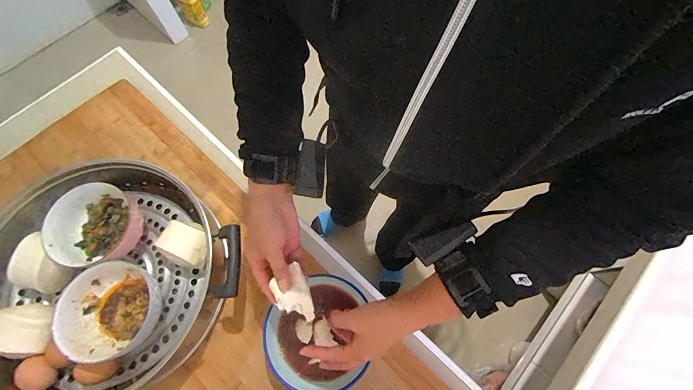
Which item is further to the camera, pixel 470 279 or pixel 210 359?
pixel 210 359

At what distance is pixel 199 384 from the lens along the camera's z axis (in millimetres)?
498

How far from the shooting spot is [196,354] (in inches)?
20.06

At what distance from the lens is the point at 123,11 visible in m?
2.15

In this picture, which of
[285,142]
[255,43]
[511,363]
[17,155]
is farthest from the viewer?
[511,363]

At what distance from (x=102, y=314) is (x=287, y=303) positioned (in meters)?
0.33

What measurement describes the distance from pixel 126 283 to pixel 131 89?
17.57 inches

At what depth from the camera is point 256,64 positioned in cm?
37.5

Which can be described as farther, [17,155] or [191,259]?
[17,155]

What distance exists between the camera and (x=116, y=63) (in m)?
0.82

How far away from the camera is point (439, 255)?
0.34 metres

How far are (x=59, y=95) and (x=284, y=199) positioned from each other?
747mm

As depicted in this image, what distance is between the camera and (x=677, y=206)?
225 mm

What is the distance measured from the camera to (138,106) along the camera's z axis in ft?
2.25

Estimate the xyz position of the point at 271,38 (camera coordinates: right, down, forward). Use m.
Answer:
(-0.087, -0.181, 0.364)

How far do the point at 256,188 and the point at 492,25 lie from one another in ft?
1.00

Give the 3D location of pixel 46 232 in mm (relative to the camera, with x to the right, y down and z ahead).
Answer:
(-461, 57, 483)

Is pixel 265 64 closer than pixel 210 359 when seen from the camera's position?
Yes

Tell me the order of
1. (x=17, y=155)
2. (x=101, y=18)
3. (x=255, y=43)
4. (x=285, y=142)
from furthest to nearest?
(x=101, y=18), (x=17, y=155), (x=285, y=142), (x=255, y=43)

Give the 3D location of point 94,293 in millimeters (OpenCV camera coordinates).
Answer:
(-398, 156, 496)

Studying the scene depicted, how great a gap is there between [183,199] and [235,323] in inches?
9.86

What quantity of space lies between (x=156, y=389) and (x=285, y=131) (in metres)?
0.45

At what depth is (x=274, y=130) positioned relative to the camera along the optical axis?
15.87 inches
